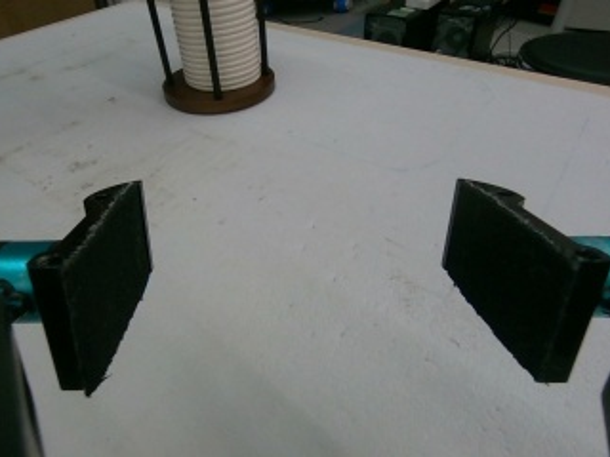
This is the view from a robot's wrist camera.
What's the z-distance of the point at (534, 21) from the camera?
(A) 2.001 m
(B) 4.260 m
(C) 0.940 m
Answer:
(A)
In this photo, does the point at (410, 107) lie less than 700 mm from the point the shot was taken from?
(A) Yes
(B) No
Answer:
(A)
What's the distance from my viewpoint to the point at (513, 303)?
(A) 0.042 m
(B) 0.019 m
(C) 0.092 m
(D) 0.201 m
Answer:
(C)
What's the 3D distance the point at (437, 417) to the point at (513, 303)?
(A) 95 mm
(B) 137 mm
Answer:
(A)
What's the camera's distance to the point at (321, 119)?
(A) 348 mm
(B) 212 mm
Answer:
(A)
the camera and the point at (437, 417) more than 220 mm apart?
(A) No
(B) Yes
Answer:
(A)
